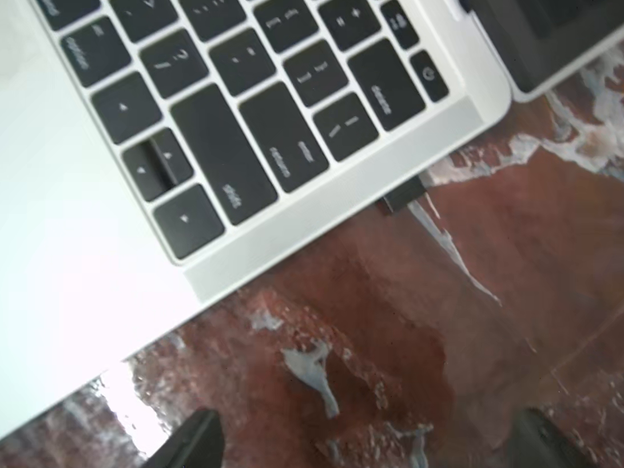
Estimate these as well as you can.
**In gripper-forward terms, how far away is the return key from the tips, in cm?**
5.5 centimetres

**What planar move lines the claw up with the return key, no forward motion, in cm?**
Left: 2.5 centimetres / up: 4.7 centimetres

